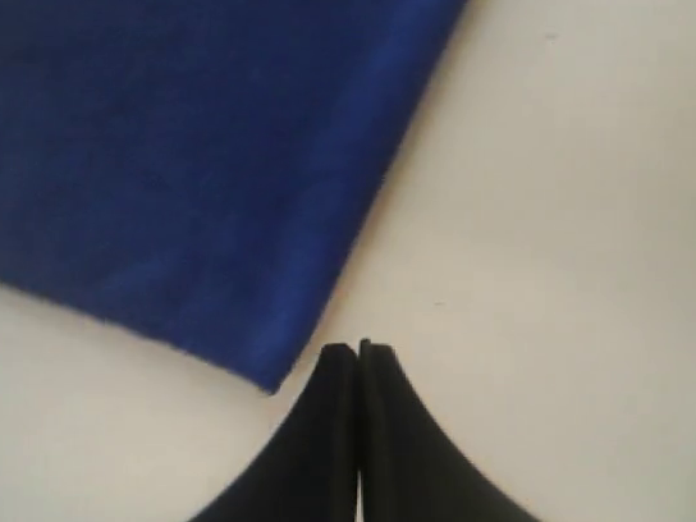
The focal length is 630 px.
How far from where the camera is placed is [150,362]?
0.700 ft

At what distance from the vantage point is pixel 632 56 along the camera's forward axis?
222 mm

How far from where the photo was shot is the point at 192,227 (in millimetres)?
199

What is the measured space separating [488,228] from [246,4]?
4.36 inches

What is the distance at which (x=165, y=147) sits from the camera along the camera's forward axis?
19.5cm

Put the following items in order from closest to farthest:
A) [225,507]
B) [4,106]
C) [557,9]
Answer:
1. [225,507]
2. [4,106]
3. [557,9]

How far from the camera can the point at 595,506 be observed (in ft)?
0.770

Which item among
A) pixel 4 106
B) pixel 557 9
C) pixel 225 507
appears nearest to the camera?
pixel 225 507

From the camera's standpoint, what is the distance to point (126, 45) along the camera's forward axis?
191 millimetres

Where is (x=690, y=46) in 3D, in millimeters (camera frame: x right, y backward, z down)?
(123, -224, -77)

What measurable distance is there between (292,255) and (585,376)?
11.6 centimetres

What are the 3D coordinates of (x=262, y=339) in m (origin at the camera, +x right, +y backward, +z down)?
(-0.027, -0.202, 0.025)

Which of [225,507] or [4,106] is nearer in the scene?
[225,507]

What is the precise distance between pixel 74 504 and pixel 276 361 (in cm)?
8.3

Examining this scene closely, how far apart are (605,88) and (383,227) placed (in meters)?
0.094

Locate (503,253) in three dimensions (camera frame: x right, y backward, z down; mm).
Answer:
(55, -224, -3)

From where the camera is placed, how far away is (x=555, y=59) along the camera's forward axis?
0.219 meters

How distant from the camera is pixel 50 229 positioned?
19.2 centimetres

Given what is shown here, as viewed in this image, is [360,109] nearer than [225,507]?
No

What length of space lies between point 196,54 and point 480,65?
3.79 inches

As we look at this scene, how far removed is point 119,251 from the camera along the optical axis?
0.196 meters

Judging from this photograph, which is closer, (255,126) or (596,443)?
(255,126)

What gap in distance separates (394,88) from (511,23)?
0.172 ft
